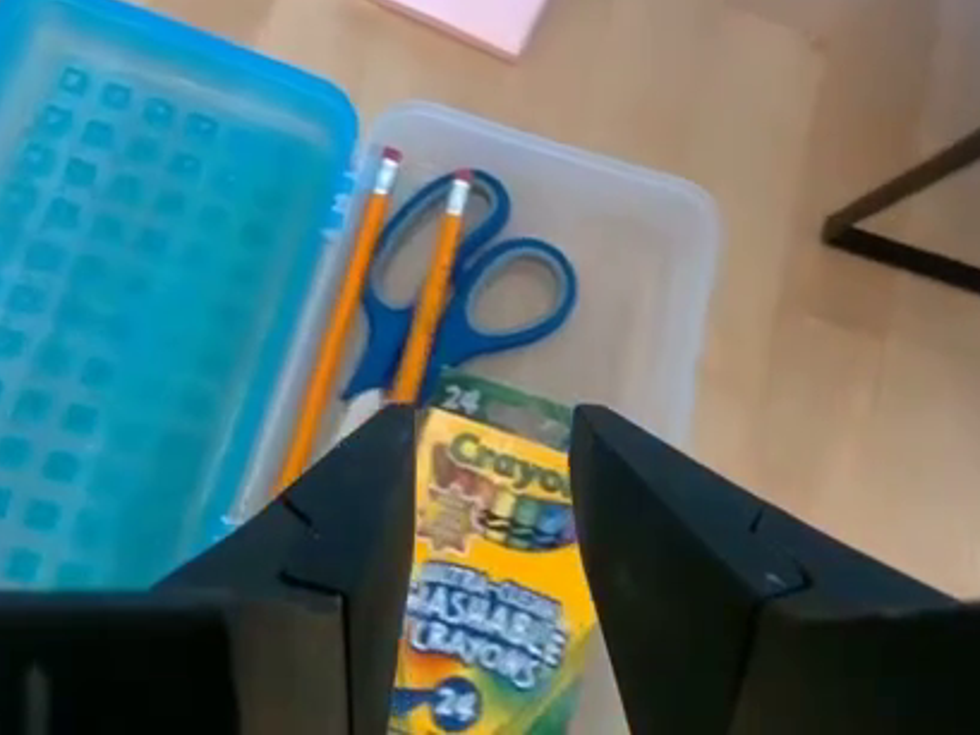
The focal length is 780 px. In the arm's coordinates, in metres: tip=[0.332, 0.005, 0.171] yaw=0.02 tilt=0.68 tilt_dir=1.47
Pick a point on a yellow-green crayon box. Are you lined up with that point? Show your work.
Yellow-green crayon box: at (490, 571)
Going straight down, the gripper lands at: (408, 524)
Gap right in the image ≈ 0.024 m
Gap up in the image ≈ -0.016 m
Image right, in the arm's axes = (cos(yaw), sin(yaw)) = (cos(0.02), sin(0.02)) = (1.000, 0.020)
Image up, in the arm's axes = (-sin(yaw), cos(yaw)) = (-0.020, 1.000)
Move = gap right × image right + gap up × image up = 0.024 × (1.000, 0.020) + (-0.016) × (-0.020, 1.000) = (0.024, -0.016) m
Target = tip + move = (0.332, 0.005) + (0.024, -0.016) = (0.356, -0.011) m
Distance to move = √(0.024² + (-0.016)²) = 0.029 m
Lined up (within 0.02 m)? 0.029 ≥ 0.02, so no
